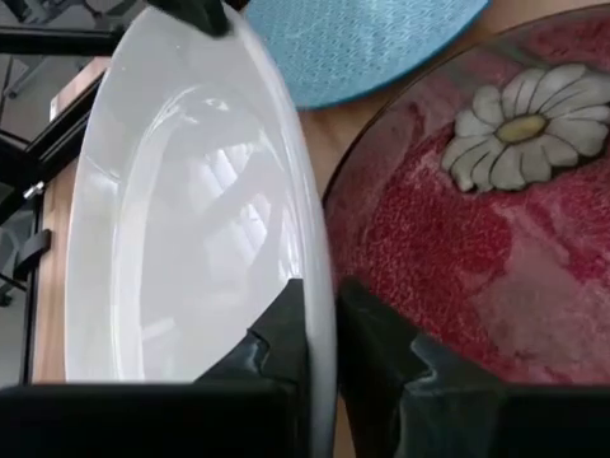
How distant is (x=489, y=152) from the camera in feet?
0.676

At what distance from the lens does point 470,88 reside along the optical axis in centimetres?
22.5

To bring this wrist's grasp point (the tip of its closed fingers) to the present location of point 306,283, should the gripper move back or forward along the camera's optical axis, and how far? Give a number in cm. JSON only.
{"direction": "back", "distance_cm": 2.9}

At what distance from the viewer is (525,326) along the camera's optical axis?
6.66 inches

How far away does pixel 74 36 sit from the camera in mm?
430

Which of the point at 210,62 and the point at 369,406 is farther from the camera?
the point at 210,62

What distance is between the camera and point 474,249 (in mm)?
191

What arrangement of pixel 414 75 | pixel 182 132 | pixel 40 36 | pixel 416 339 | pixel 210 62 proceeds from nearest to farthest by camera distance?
1. pixel 416 339
2. pixel 210 62
3. pixel 182 132
4. pixel 414 75
5. pixel 40 36

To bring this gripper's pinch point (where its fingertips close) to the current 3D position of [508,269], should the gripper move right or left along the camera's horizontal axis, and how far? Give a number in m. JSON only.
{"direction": "right", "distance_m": 0.083}

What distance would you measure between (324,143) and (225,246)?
14.5 cm

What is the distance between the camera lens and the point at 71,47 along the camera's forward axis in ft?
1.422

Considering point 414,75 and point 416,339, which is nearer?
point 416,339

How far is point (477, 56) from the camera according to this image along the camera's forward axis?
0.228m

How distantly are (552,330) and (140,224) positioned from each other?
0.621 ft

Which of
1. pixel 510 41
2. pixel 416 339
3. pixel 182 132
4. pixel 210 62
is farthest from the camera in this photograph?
pixel 510 41

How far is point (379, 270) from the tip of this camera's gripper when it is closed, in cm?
10.4

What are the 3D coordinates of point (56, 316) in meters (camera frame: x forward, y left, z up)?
(0.340, 0.214, -0.075)

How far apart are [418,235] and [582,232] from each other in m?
0.066

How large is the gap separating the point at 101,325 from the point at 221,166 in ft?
0.375

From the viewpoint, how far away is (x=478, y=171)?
20.5 centimetres

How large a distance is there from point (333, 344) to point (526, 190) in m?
0.153

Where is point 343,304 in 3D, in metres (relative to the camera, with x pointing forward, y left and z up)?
(0.090, -0.008, -0.016)

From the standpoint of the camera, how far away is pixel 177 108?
0.181m

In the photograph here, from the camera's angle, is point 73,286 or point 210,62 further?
point 73,286

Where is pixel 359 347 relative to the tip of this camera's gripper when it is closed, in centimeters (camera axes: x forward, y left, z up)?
(-3.0, -0.6, -0.4)

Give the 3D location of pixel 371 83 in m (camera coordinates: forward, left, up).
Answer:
(0.259, -0.041, 0.090)

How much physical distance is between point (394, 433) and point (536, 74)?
0.674ft
